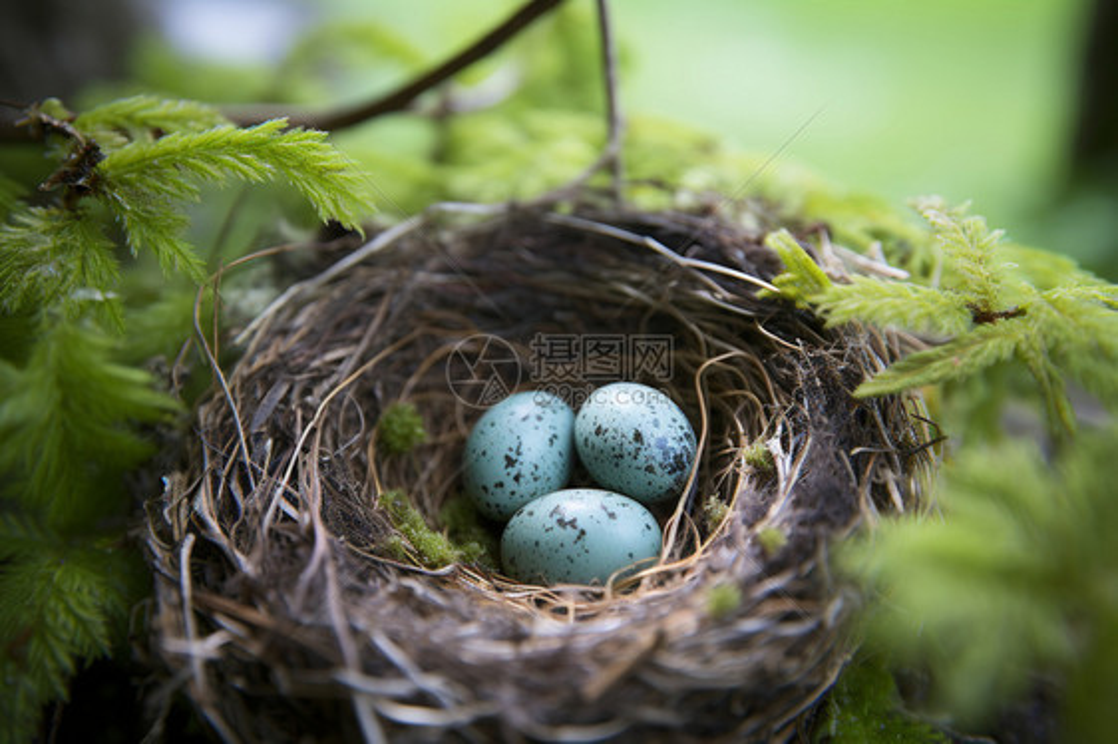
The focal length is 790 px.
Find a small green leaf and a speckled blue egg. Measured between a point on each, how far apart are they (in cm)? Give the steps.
Small green leaf: pixel (796, 271), depth ≈ 13.3 cm
Speckled blue egg: pixel (579, 538), depth ≈ 13.7 cm
Difference across the image ≈ 5.8 cm
Depth difference = 13.7 − 13.3 = 0.4 cm
Total distance = √(difference across the image² + depth difference²) = √(5.8² + 0.4²) = 5.8 cm
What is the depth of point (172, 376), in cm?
14.2
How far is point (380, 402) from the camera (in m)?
0.162
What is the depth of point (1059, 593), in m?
0.084
